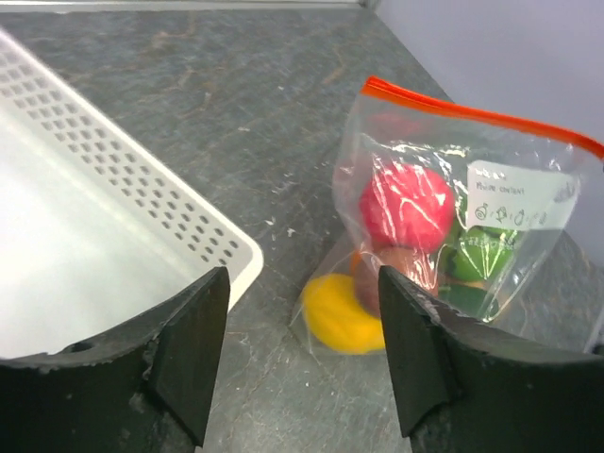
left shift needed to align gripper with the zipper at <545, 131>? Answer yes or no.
No
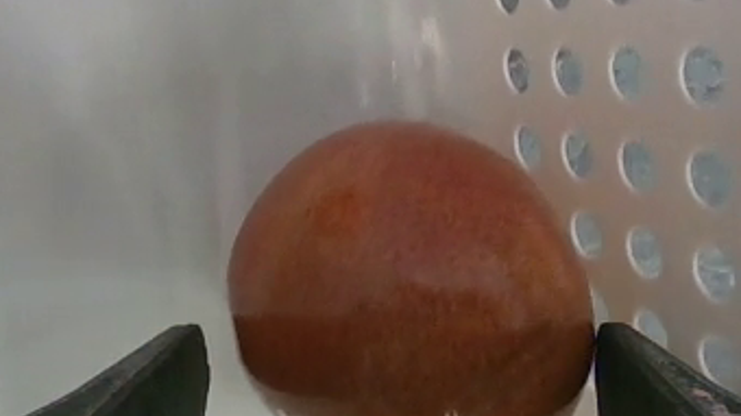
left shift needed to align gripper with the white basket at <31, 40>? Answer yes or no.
Yes
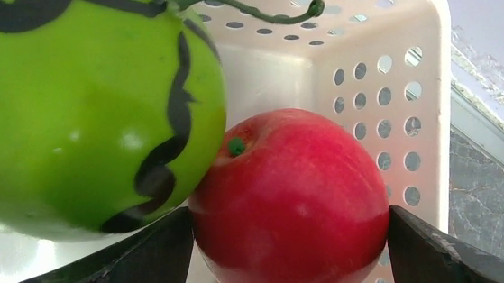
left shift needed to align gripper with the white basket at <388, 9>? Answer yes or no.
No
